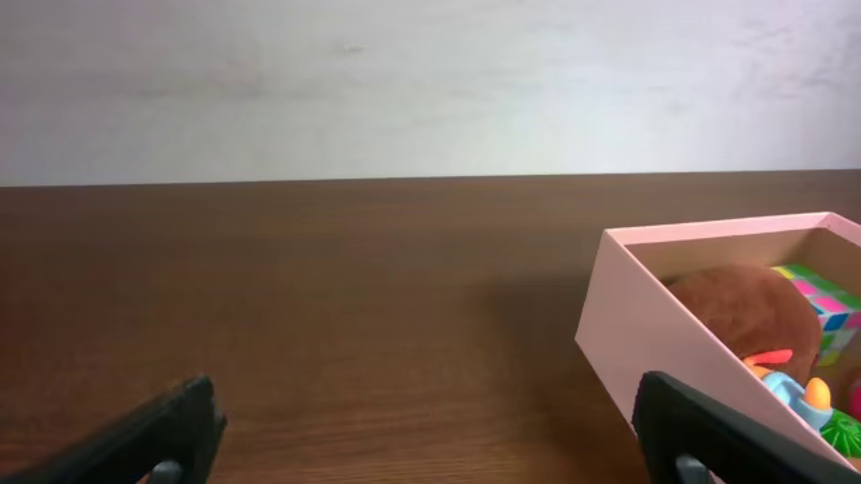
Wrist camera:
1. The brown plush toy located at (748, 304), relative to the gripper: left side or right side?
For the brown plush toy located at (748, 304), it's right.
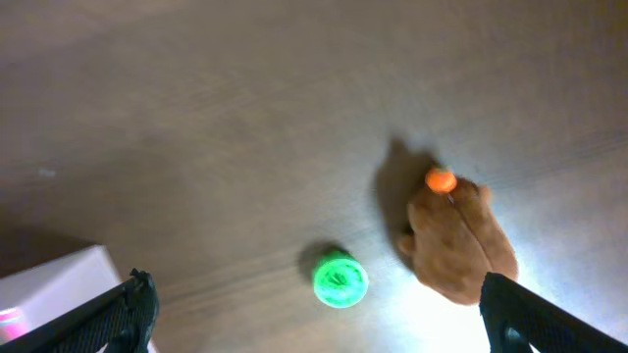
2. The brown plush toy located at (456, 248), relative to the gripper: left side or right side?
For the brown plush toy located at (456, 248), it's right.
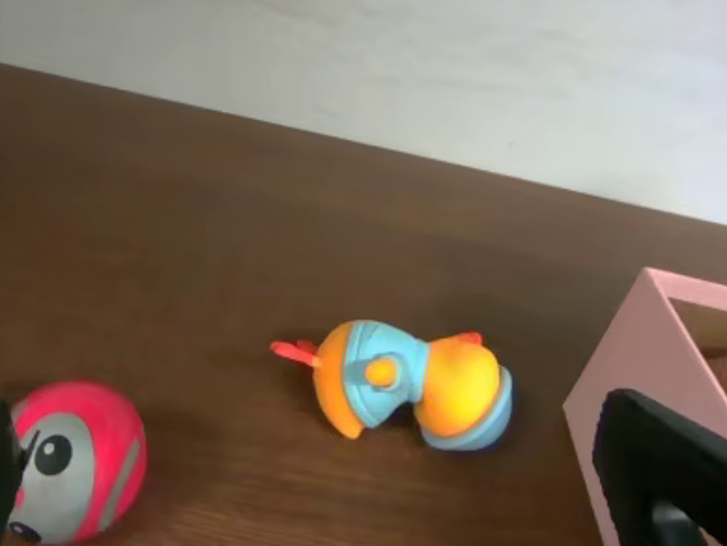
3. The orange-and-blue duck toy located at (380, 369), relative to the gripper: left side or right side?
For the orange-and-blue duck toy located at (380, 369), it's right.
